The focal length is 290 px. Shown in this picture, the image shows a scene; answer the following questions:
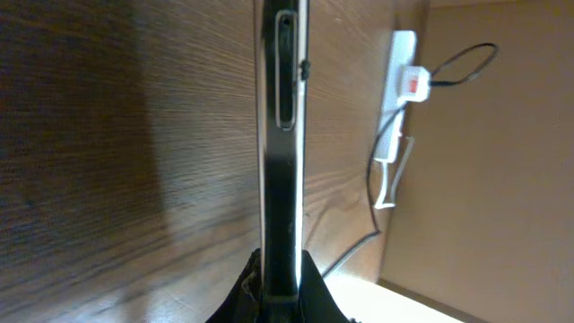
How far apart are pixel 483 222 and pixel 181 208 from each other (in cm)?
82.4

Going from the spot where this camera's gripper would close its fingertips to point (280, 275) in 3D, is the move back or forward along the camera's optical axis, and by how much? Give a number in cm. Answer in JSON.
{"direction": "back", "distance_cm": 2.8}

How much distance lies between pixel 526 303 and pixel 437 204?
30.3 cm

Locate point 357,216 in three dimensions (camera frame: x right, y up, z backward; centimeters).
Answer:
(10.7, -8.4, -44.7)

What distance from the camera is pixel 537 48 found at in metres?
0.665

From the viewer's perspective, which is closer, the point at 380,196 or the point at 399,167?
the point at 380,196

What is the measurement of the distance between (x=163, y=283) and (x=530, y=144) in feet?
2.751

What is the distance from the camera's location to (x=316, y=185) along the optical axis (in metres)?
0.274

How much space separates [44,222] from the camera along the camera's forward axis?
88 millimetres

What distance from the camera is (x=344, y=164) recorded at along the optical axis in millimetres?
343

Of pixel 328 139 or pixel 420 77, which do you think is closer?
pixel 328 139

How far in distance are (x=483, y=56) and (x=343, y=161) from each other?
0.619 m

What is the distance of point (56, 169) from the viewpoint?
0.289 ft

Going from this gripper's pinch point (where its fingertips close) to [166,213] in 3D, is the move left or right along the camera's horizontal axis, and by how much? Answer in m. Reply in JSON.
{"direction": "left", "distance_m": 0.052}

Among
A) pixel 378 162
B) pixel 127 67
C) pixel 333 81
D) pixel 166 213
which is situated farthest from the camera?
pixel 378 162

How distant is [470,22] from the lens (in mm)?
727

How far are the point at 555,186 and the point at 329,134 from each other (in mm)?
695

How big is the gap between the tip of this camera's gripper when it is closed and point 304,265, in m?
0.018

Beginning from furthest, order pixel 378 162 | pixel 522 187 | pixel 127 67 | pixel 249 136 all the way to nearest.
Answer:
pixel 522 187
pixel 378 162
pixel 249 136
pixel 127 67

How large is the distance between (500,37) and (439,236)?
0.523 metres

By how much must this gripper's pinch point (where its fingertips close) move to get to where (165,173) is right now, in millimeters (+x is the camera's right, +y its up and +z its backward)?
(-51, 29, -28)

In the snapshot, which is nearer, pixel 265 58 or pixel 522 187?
pixel 265 58

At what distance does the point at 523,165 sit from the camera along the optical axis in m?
0.687

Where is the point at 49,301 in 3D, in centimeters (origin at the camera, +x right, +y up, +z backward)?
(-7.7, -4.5, -9.3)

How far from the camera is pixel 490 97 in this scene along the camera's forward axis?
712 mm

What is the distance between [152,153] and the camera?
0.116 meters

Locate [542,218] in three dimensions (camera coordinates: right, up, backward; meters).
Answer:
(0.600, -0.132, -0.678)
